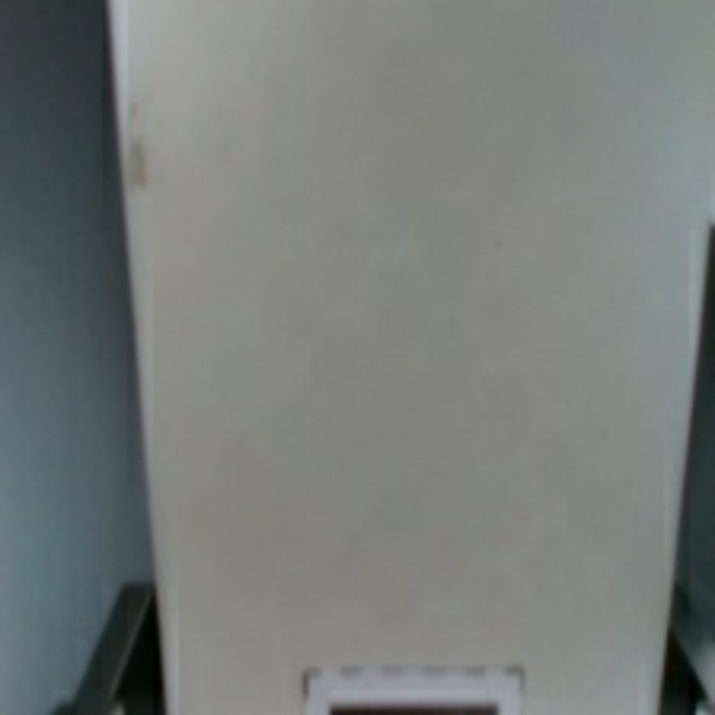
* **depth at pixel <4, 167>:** 0.13 m
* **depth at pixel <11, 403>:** 0.14 m
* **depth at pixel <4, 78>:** 0.13 m
